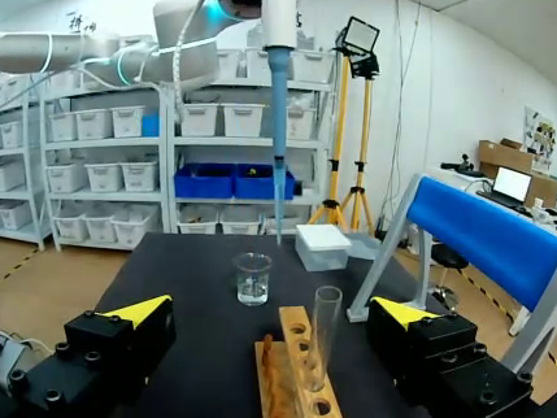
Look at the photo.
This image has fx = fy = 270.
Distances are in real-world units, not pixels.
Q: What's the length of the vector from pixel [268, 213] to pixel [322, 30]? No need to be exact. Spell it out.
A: one hundred seventy-six centimetres
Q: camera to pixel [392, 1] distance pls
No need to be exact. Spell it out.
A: two hundred three centimetres
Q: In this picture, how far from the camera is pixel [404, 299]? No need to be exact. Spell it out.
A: fifty-one centimetres
